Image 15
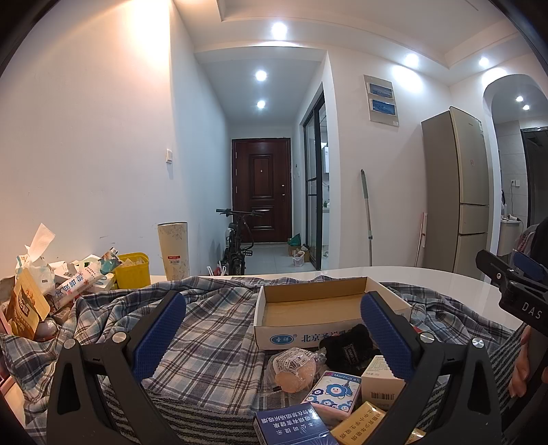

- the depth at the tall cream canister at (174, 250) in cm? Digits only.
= 49.4
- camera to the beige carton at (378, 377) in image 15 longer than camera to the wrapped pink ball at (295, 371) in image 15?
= No
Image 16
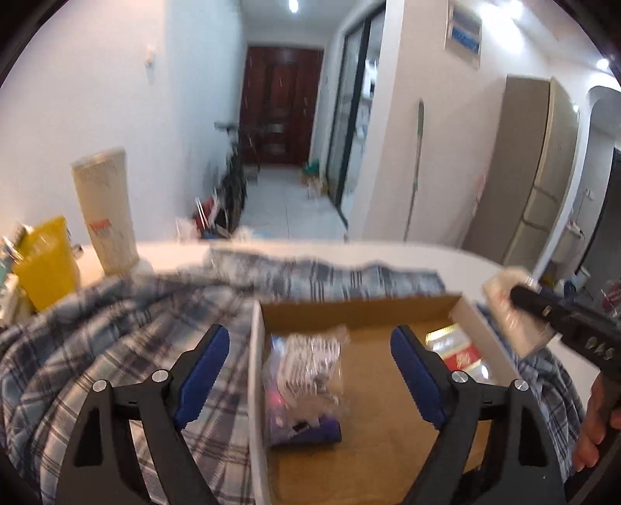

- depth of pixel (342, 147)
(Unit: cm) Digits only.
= 230.9
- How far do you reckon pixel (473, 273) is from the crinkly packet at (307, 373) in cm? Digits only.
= 42.2
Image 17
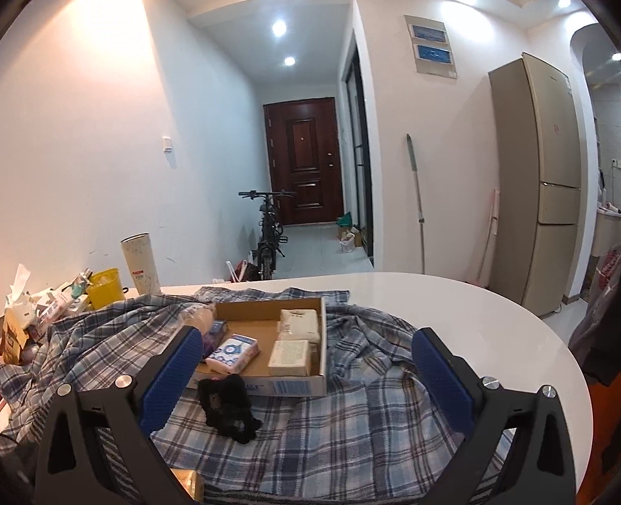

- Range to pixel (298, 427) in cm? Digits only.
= 22.5
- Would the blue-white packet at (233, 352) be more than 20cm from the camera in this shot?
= Yes
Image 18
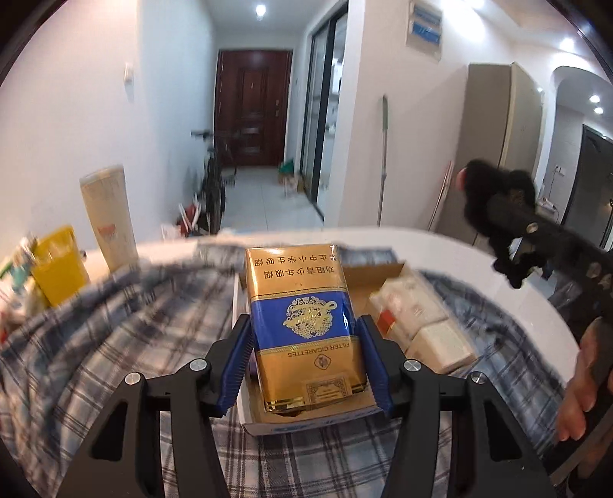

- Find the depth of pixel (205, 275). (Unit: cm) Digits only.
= 30.8
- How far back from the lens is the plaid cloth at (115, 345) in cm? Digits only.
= 18.9
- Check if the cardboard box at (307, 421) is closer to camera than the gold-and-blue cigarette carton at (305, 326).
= No
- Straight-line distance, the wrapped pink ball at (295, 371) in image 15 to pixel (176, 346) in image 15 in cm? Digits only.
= 19.8
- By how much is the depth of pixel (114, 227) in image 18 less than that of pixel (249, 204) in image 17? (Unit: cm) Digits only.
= 267.8
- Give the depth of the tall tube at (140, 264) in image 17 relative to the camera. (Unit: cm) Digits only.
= 51.9
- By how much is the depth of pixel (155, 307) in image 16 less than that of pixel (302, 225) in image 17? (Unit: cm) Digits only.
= 414.5
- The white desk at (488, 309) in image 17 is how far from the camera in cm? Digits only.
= 39.8
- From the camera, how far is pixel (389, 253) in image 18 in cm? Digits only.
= 44.3
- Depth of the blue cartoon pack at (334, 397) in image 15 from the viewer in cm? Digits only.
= 15.5
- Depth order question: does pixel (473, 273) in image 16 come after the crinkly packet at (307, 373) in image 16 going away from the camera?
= Yes
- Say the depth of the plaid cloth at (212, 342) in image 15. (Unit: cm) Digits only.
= 29.5
